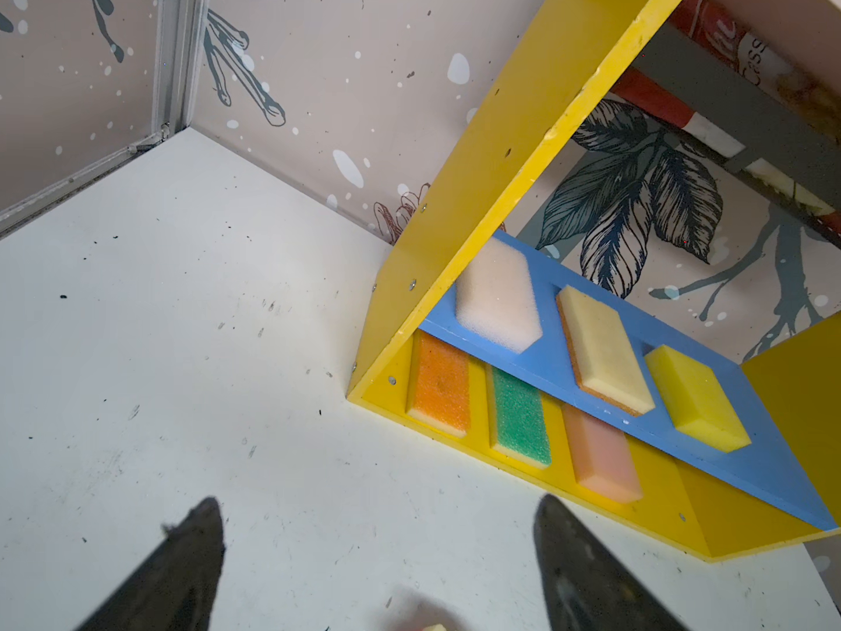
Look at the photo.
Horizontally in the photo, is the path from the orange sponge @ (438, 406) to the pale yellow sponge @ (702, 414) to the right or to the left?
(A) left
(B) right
B
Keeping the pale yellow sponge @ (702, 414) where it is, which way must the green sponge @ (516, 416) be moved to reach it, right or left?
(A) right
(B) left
A
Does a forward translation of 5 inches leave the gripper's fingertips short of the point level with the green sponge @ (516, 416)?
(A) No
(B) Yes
B
